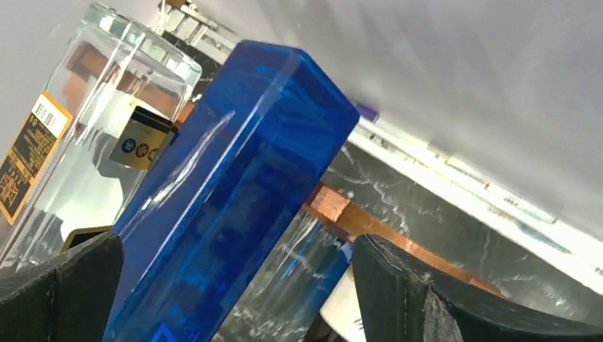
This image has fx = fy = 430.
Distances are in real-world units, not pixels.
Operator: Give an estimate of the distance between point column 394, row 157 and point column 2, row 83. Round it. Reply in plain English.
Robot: Best guess: 0.48m.
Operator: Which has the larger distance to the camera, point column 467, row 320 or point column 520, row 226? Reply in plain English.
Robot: Farther: point column 520, row 226
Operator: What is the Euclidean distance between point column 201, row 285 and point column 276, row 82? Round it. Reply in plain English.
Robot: I get 0.11m.
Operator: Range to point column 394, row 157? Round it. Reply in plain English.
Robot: It's about 0.50m away.
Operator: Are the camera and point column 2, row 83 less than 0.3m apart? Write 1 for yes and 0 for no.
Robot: 0
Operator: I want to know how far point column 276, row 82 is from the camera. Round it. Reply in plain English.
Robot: Maybe 0.20m.
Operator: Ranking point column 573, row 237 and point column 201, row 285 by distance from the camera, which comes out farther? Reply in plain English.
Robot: Point column 573, row 237, it's more distant.
